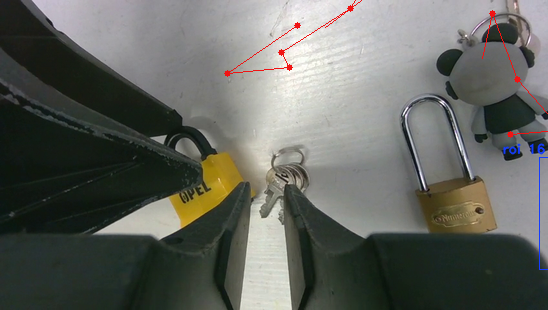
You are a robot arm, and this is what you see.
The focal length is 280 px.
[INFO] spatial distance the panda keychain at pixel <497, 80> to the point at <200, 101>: 155 mm
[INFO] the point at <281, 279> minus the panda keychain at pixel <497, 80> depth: 80 mm
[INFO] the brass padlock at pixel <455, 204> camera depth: 137 mm
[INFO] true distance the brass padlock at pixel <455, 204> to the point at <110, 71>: 191 mm
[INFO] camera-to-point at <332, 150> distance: 161 mm
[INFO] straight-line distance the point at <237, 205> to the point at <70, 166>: 64 mm
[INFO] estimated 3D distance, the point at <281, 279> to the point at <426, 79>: 154 mm
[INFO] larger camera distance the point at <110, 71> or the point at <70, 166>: the point at <110, 71>
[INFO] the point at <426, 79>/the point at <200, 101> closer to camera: the point at <426, 79>
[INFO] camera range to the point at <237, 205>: 108 mm
